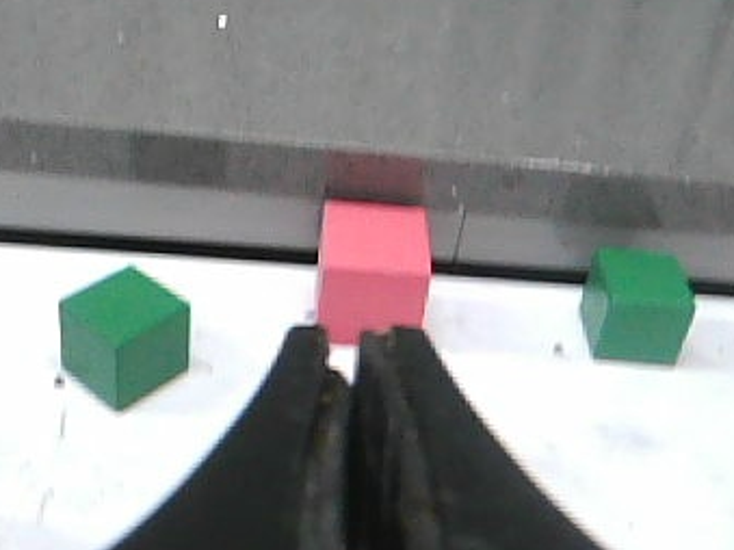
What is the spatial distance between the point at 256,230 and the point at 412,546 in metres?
0.57

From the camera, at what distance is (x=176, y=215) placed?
639 mm

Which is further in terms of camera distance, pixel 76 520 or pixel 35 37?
pixel 35 37

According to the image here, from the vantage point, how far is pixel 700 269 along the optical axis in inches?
26.49

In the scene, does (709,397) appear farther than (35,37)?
No

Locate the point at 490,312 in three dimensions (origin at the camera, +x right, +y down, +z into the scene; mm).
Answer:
(74, 22, 646)

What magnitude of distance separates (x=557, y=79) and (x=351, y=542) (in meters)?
0.62

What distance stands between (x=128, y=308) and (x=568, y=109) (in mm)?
301

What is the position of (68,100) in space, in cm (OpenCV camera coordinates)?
(-17.2, -10.0, 60.5)

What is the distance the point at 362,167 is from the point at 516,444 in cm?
17.5

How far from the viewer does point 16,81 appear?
0.62 m

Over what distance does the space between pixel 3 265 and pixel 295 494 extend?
0.59 m

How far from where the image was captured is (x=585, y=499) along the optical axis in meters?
0.55

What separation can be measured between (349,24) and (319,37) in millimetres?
32

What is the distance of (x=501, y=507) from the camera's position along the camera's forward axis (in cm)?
8.4

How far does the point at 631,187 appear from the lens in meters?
0.62

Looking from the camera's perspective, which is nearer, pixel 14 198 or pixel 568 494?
pixel 568 494

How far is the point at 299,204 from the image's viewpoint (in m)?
0.63

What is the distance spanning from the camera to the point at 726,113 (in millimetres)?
683

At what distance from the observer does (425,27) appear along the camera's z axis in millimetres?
736

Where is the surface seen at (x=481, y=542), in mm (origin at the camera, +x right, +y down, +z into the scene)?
(8, 19, 78)

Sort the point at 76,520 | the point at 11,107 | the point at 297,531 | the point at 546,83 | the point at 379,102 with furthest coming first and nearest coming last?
the point at 546,83 → the point at 379,102 → the point at 11,107 → the point at 76,520 → the point at 297,531

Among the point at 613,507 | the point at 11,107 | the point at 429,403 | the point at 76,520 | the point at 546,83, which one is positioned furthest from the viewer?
the point at 546,83
